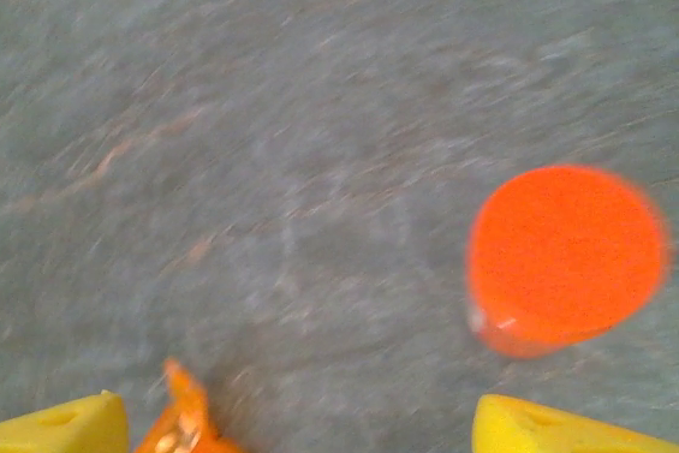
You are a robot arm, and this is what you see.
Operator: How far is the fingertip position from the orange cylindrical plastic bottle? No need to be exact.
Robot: 9 cm
